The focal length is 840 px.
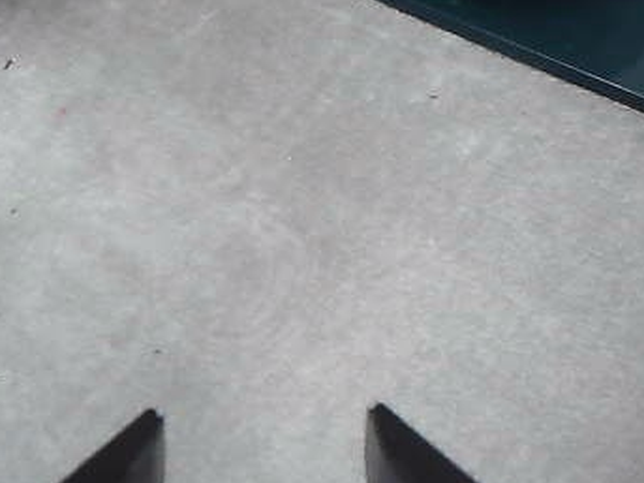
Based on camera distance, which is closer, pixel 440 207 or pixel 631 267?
pixel 631 267

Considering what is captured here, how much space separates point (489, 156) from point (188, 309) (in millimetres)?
125

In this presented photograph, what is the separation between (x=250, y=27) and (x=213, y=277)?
0.114 meters

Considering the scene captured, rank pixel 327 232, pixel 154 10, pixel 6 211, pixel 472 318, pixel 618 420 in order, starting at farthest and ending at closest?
pixel 154 10 > pixel 6 211 > pixel 327 232 > pixel 472 318 > pixel 618 420

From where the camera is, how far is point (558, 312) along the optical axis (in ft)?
0.947

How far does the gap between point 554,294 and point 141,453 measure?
212 millimetres

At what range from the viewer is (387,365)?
29.4 cm

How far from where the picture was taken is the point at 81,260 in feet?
1.101

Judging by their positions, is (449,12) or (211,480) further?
(449,12)

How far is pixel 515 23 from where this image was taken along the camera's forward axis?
1.080 feet

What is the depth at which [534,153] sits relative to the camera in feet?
1.024

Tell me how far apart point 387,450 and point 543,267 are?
201 millimetres

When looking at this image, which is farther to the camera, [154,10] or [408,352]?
[154,10]

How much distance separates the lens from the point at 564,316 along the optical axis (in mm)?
288

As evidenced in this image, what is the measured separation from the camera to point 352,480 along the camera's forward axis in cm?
28.2

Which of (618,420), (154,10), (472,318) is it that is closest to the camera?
(618,420)

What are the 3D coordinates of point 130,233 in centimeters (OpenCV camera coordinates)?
(-7.7, -0.3, 33.5)

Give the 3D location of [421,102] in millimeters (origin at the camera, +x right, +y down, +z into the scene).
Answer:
(38, -54, 330)

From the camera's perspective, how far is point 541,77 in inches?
12.71

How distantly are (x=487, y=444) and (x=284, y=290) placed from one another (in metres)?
0.088

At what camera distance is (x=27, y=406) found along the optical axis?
31.7cm

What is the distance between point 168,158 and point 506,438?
0.170m

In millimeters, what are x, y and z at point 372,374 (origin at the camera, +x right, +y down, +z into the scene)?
(17, 46, 294)
